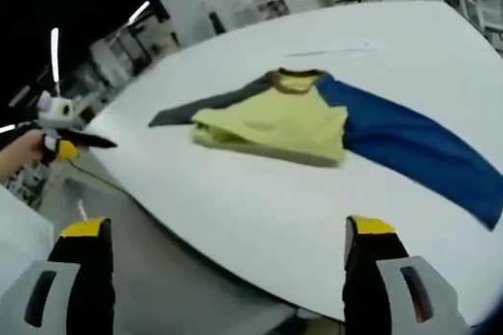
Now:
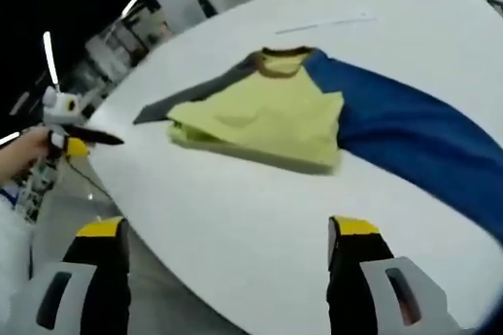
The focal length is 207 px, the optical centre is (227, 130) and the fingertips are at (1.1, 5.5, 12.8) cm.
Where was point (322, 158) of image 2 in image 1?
[329, 155]
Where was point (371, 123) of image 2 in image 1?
[370, 130]
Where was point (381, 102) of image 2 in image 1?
[377, 115]
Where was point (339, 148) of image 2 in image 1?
[343, 148]
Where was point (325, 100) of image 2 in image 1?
[333, 112]
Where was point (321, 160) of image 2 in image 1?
[330, 156]
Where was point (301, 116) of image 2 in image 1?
[312, 124]
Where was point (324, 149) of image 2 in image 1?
[331, 149]
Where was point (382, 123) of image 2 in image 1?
[379, 131]
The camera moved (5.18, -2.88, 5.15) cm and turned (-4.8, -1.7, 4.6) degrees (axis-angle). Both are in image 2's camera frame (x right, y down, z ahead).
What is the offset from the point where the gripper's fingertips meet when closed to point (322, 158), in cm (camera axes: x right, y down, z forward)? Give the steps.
In image 1: (329, 155)
Lens distortion: small
With the camera's turn undone = (329, 155) rotated by (4.8, 1.7, -4.6) degrees = (337, 129)
Disparity in y = 129 - 158 = -29 px
Pixels from centre = 129 - 130 = -1 px
Depth = (focal length * move down - pixels from centre * move ahead) / disparity = (207 * (-2.88) - (-1) * 5.15) / (-29) = (-596.16 - (-5.15)) / (-29) = -591.01 / (-29) = 20.4 cm
Right of the camera: about 10.3 cm
Down from the camera: about 3.1 cm
From the fingertips = (right, down, depth) - fingertips = (10.3, 3.1, 20.4) - (1.1, 5.5, 12.8) = (9.2, -2.4, 7.6) cm
Between the fingers? no
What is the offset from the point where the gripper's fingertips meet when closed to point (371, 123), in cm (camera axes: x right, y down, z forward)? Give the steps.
In image 1: (370, 130)
Lens distortion: too large to triangulate
Depth: about 19.2 cm
Right of the camera: about 16.2 cm
Down from the camera: about -0.7 cm
From the fingertips = (right, down, depth) - fingertips = (16.2, -0.7, 19.2) - (1.1, 5.5, 12.8) = (15.1, -6.2, 6.4) cm
Between the fingers? no
